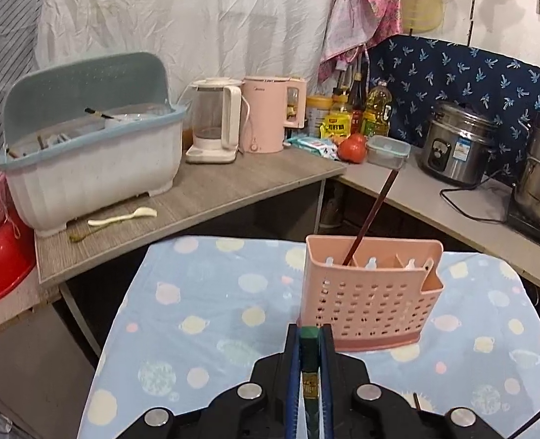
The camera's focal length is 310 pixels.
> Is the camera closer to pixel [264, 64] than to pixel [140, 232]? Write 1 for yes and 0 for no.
0
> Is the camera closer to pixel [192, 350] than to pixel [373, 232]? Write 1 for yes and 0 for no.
1
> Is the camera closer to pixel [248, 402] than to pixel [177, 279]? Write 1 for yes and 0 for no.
1
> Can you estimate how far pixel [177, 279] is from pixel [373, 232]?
69.8 cm
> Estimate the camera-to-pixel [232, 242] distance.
56.9 cm
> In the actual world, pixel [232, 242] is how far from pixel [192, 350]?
23.5 cm
